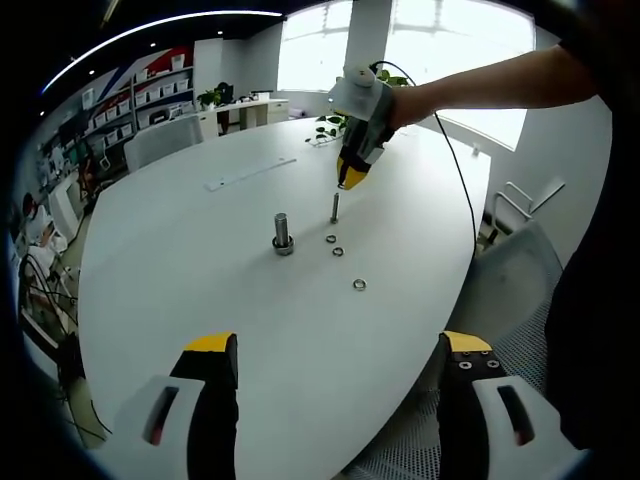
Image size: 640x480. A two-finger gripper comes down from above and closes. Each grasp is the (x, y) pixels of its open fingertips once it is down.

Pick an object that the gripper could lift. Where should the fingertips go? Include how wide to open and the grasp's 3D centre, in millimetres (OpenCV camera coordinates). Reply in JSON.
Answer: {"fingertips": [[268, 236], [295, 231]], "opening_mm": 42, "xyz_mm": [-73, -16, 313]}

